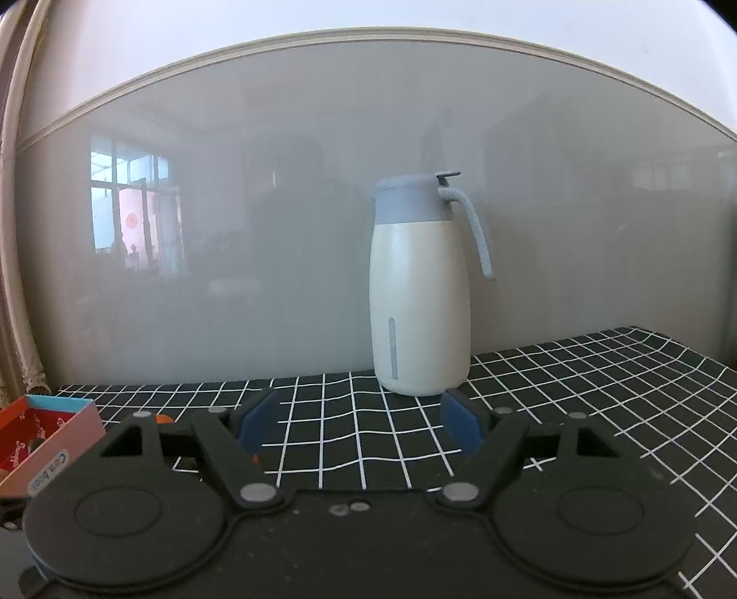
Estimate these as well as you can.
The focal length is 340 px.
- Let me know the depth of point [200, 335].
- Looks like 20.0 inches.
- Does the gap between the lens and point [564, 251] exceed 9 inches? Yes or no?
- yes
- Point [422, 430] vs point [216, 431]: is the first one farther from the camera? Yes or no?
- yes
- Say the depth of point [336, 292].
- About 20.0 inches.
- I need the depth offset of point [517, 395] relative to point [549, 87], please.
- Just about -2.6 inches.
